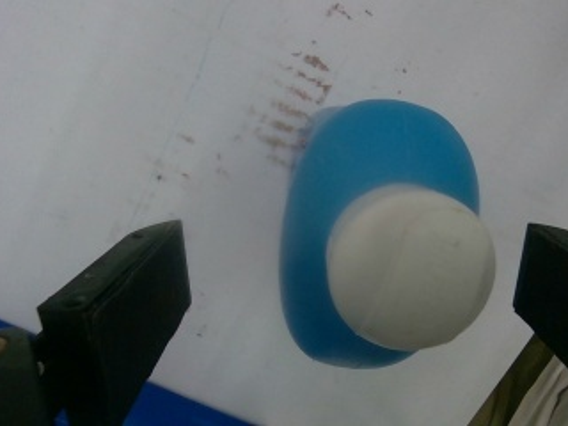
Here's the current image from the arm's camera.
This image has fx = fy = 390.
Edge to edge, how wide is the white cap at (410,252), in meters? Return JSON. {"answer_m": 0.031}
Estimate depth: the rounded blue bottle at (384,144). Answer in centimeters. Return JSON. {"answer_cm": 9.0}
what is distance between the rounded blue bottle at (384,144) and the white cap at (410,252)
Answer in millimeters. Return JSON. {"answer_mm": 34}
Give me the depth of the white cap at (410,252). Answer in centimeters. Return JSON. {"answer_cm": 6.4}
